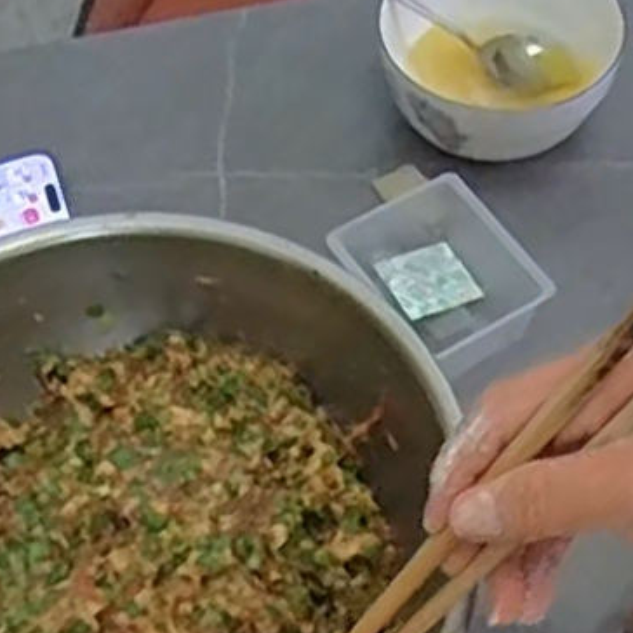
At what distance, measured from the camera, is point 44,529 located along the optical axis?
42.1cm

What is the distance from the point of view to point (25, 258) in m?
0.464

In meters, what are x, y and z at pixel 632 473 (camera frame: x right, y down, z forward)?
(0.089, 0.044, 0.291)

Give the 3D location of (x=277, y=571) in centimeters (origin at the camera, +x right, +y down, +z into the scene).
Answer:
(-1.6, 10.3, 42.2)

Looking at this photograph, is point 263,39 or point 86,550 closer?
point 86,550

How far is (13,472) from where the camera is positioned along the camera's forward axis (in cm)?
45.2

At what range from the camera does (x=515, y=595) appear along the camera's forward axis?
33.0 centimetres

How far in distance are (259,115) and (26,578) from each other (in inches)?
12.44

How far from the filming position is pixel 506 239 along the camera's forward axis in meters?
0.515

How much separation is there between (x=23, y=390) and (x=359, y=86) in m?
0.274

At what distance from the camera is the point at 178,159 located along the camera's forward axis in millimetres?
612

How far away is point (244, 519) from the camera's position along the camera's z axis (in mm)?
428

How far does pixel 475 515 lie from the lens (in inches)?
12.24

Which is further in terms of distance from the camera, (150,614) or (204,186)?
(204,186)

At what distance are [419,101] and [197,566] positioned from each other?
0.889 ft

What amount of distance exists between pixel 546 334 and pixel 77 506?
24.6 cm

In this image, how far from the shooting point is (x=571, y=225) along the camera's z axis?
57.3 centimetres

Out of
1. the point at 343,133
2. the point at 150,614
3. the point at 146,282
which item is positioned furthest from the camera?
the point at 343,133

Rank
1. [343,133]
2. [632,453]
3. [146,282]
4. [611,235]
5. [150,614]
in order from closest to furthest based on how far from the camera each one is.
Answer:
1. [632,453]
2. [150,614]
3. [146,282]
4. [611,235]
5. [343,133]

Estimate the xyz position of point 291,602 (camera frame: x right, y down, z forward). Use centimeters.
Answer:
(-1.0, 11.5, 41.9)

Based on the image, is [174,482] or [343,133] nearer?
[174,482]

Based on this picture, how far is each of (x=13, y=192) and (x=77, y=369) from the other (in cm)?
13.8

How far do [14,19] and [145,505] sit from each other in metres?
1.512
